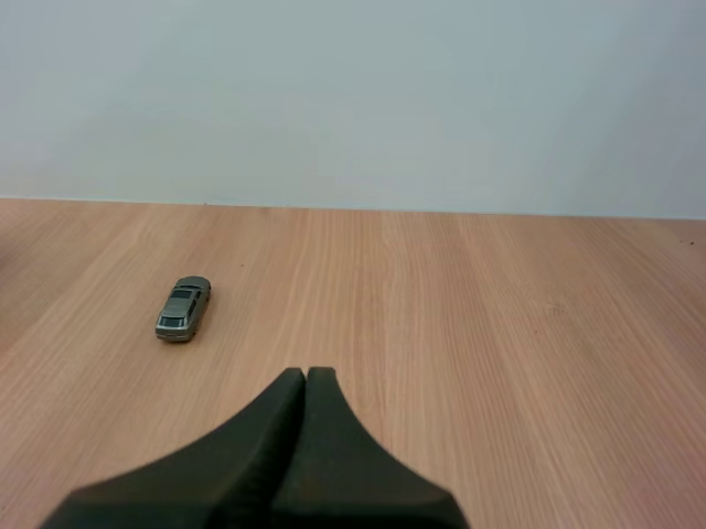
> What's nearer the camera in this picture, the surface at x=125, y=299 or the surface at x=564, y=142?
Of the surface at x=125, y=299 and the surface at x=564, y=142, the lower depth value goes to the surface at x=125, y=299.
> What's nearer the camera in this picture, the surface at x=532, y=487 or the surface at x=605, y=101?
Of the surface at x=532, y=487 and the surface at x=605, y=101, the lower depth value goes to the surface at x=532, y=487.
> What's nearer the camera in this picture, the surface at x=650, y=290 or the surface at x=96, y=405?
Of the surface at x=650, y=290 and the surface at x=96, y=405, the lower depth value goes to the surface at x=96, y=405.
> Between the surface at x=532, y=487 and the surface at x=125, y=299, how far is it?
Between the surface at x=125, y=299 and the surface at x=532, y=487, the distance is 32.3 centimeters.
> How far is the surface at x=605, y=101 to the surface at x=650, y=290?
A straight line from the surface at x=605, y=101 to the surface at x=650, y=290 would be 18.9 centimeters long.
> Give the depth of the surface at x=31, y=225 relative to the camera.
Relative to the camera, the surface at x=31, y=225 sits at a depth of 44.6 centimeters.
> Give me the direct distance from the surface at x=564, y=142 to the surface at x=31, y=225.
A straight line from the surface at x=564, y=142 to the surface at x=31, y=225 would be 56.4 centimeters long.
